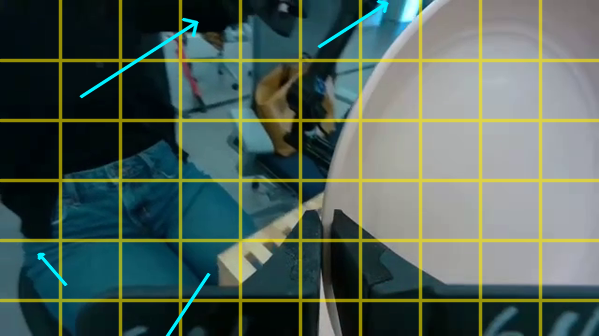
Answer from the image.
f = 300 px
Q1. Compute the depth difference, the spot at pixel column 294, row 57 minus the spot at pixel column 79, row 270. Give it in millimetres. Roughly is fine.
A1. 639 mm.

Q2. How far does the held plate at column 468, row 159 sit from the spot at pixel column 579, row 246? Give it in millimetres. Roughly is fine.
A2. 81 mm.

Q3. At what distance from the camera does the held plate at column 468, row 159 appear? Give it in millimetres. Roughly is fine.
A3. 130 mm.

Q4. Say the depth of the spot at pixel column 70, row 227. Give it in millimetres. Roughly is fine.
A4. 537 mm.

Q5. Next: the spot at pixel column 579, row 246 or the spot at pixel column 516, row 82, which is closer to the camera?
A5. The spot at pixel column 516, row 82.

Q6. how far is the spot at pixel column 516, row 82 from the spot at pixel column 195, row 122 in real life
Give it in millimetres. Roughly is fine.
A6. 2167 mm.

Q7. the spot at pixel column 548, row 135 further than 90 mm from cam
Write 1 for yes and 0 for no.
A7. 1

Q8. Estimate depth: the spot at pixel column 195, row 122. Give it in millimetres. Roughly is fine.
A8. 2119 mm.

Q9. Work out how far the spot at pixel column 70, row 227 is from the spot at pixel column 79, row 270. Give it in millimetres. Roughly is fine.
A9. 80 mm.

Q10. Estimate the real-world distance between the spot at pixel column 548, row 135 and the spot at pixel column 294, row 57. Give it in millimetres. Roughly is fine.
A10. 1107 mm.

